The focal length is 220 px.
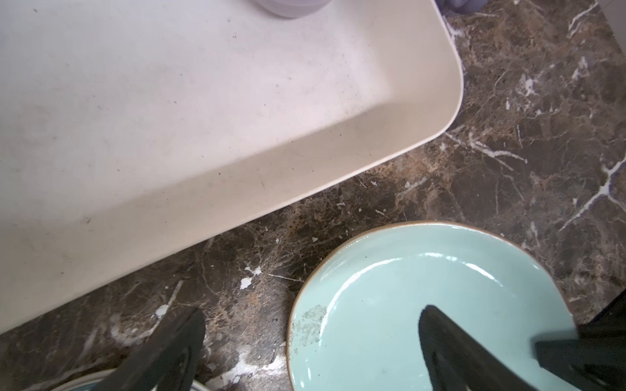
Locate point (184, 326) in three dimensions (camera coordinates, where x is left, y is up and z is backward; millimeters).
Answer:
(47, -46, -82)

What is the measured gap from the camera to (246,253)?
7.33 inches

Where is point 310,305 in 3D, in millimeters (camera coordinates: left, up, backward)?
(0, -78, -167)

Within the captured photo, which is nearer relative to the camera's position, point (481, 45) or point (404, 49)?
point (404, 49)

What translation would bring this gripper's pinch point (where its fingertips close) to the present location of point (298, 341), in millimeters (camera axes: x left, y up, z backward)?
(8, -53, -73)

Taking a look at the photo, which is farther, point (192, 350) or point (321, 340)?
point (321, 340)

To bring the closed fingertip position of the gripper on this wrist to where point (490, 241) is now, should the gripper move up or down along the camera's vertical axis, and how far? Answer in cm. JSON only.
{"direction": "up", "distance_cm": 2.2}

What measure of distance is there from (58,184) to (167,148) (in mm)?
77

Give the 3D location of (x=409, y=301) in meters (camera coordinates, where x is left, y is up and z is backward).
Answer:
(-0.080, -0.081, -0.178)

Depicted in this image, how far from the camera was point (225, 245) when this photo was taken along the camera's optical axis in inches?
7.23

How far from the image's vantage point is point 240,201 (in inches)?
7.41

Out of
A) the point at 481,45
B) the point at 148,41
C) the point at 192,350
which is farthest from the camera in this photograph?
the point at 481,45

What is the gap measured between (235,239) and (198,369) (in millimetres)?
95

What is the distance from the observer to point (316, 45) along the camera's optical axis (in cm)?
22.0

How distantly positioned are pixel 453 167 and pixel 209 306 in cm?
26.9

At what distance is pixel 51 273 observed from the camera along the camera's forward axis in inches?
6.14

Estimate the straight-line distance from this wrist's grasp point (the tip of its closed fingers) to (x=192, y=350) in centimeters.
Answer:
4.7

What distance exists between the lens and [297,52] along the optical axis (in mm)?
215

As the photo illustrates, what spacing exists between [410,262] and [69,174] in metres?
0.263

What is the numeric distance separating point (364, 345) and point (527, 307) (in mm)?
120

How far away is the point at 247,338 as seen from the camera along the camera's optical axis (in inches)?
7.04

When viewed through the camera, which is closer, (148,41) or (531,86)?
(148,41)

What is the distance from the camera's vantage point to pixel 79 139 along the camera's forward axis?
0.551 feet

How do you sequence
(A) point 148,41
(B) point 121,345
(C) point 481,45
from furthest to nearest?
(C) point 481,45
(A) point 148,41
(B) point 121,345

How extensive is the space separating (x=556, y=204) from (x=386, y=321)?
10.28 inches

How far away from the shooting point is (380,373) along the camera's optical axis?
186 mm

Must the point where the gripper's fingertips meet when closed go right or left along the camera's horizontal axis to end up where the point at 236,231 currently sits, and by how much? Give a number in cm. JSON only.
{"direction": "left", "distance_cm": 6.2}
